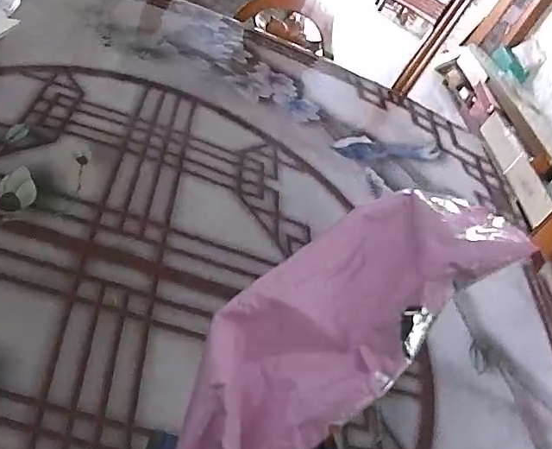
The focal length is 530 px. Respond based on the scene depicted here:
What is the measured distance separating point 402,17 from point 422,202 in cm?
502.9

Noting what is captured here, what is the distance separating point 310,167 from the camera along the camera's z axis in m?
0.47

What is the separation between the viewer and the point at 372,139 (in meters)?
0.57

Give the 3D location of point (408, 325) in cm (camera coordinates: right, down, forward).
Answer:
(2.8, 2.1, 10.9)

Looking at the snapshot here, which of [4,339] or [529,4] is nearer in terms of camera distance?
[4,339]

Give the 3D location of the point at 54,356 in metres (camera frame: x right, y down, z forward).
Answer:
(-0.107, 0.061, 0.236)

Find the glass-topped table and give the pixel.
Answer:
(43, 306)

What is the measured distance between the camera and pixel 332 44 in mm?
733

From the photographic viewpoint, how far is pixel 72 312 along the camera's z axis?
0.26 metres

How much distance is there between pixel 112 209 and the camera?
12.79 inches

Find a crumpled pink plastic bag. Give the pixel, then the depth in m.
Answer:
(321, 358), 0.107 m

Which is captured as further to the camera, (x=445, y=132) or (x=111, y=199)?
(x=445, y=132)

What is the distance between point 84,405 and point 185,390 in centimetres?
5.4

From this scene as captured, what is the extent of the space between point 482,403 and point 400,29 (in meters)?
4.65

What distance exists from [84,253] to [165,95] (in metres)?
0.20

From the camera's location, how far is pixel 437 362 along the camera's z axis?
365mm

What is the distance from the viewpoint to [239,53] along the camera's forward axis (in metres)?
0.58

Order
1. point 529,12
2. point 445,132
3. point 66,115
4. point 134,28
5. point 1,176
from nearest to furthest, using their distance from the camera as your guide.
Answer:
point 1,176 → point 66,115 → point 134,28 → point 445,132 → point 529,12

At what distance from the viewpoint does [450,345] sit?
15.15 inches
